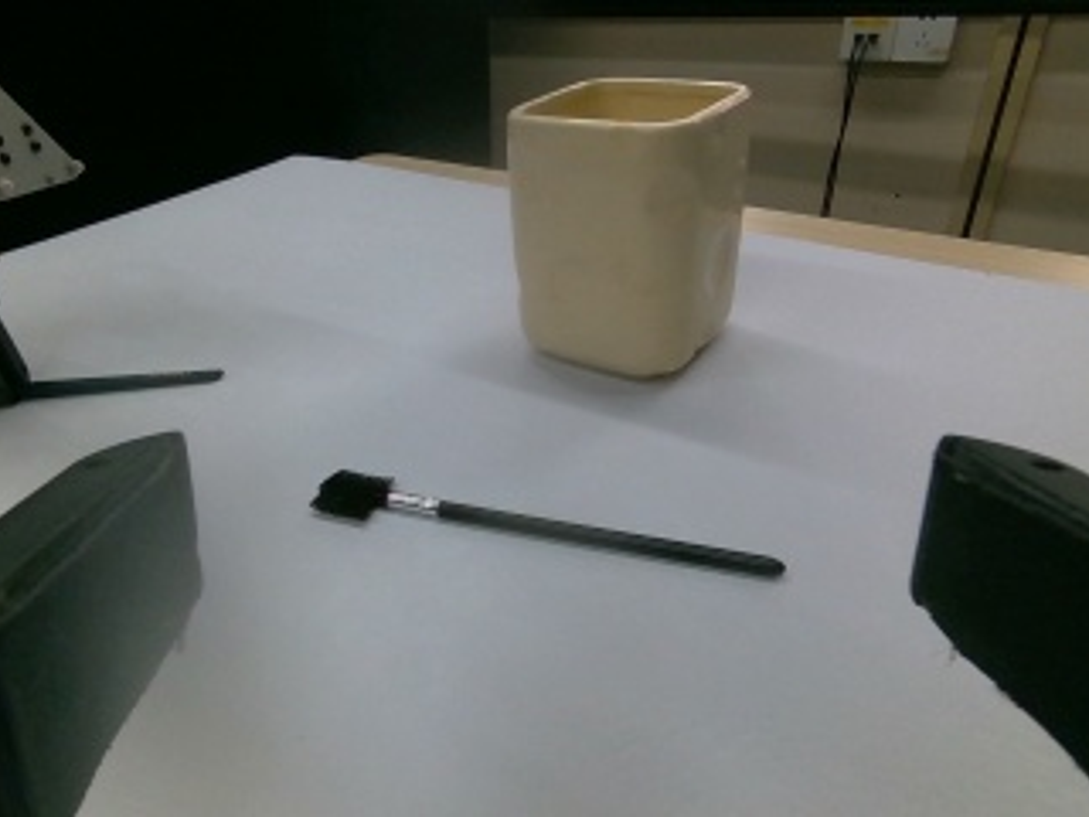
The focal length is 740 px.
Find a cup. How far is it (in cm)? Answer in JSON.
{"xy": [624, 144], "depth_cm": 26.7}
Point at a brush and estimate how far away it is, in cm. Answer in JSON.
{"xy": [352, 491], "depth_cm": 27.5}
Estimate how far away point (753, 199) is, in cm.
150.2
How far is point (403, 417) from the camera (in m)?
0.32
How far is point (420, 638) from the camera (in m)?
0.22
